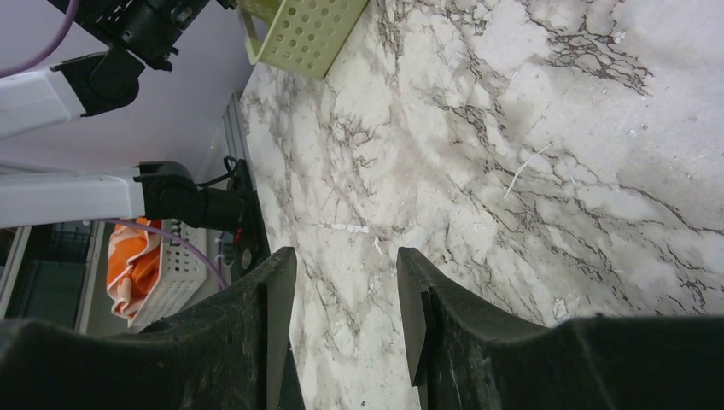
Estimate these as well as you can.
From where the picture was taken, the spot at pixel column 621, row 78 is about 0.190 m away.
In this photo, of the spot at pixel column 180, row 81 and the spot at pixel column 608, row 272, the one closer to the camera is the spot at pixel column 608, row 272.
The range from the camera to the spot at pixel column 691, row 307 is 0.155 m.
